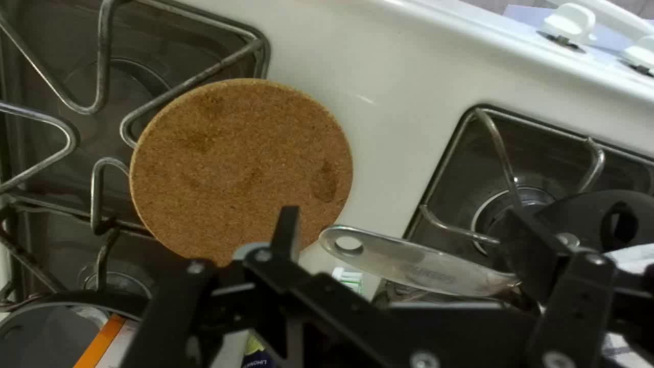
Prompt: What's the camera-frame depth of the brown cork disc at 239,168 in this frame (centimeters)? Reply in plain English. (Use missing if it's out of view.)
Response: Depth: 30.7 centimetres.

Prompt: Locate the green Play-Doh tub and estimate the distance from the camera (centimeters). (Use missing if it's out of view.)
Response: missing

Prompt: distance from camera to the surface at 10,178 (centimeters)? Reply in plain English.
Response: It's 36.0 centimetres away.

